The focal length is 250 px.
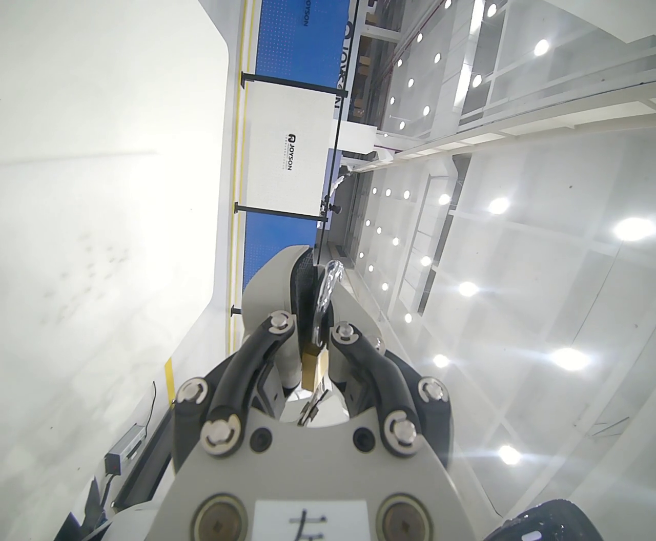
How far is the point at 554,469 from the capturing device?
15.762ft

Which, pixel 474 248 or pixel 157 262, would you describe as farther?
pixel 474 248

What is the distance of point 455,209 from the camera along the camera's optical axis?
8.850 m

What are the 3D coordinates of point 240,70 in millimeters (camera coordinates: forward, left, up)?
(2530, 853, 2149)

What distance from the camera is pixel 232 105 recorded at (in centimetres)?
252.5

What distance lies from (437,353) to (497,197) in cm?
543.5

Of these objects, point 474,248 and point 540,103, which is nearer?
point 540,103

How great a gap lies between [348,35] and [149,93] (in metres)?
3.223

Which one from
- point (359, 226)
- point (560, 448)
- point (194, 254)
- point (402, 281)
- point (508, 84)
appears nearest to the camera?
point (194, 254)

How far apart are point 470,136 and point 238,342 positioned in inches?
334.51

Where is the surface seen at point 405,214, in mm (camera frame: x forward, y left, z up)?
(10780, -3824, 2462)

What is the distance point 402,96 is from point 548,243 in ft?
30.210

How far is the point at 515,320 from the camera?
6.259 meters

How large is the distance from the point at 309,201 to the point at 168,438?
2.812 m

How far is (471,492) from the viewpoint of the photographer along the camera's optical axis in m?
6.354

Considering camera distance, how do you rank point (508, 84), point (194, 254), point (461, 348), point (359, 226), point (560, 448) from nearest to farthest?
point (194, 254), point (560, 448), point (508, 84), point (461, 348), point (359, 226)

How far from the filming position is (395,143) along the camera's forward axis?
34.888 ft

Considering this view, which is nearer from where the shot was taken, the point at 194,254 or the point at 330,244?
the point at 194,254

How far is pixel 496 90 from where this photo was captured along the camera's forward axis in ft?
21.120

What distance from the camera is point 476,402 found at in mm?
6917

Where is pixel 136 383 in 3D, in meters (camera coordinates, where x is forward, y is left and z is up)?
(0.360, 0.280, -0.173)

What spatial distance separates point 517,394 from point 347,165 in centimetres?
1102.4

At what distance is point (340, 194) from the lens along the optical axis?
12.370m
